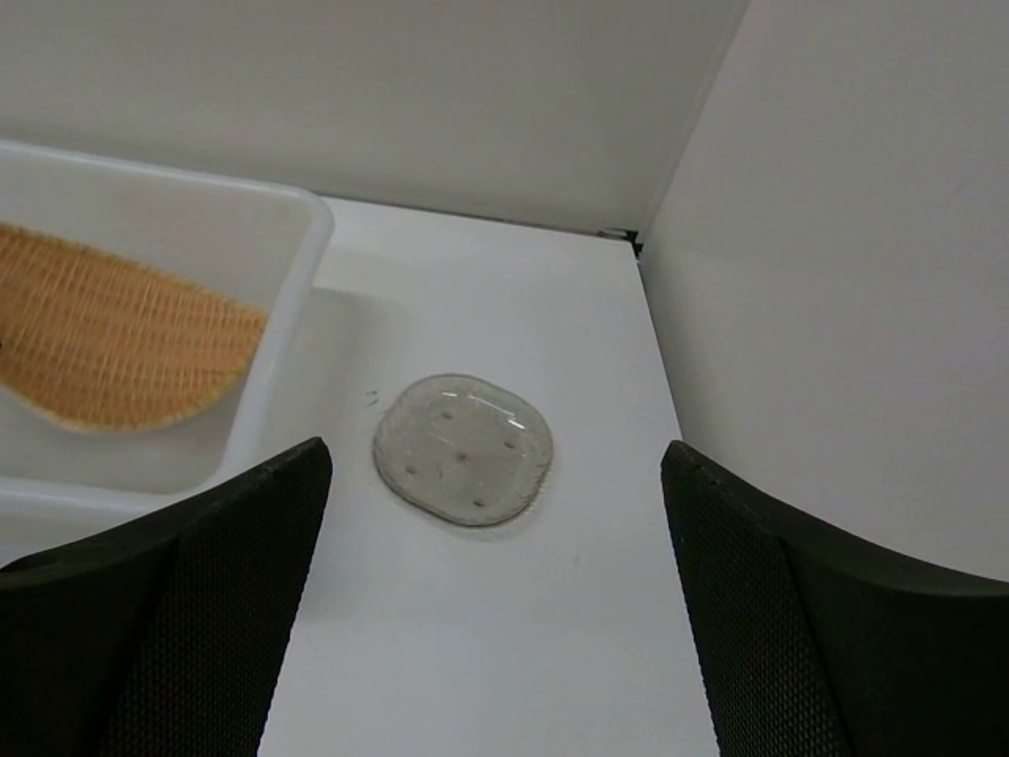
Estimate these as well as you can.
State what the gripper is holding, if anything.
Nothing
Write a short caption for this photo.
Clear dish beside a white bin
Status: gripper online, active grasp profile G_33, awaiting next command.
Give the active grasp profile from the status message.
G_33
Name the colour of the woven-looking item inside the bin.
Orange-tan
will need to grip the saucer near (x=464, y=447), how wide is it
5.9 in wide.
